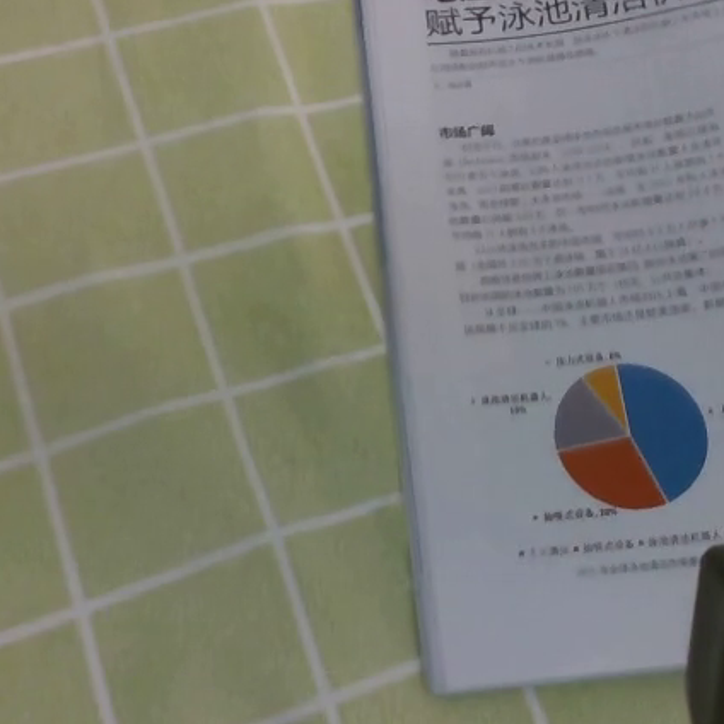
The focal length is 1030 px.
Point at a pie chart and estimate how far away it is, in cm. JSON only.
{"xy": [630, 437], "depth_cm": 30.5}
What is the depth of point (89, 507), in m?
0.277
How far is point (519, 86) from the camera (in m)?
0.361
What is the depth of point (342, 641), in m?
0.269
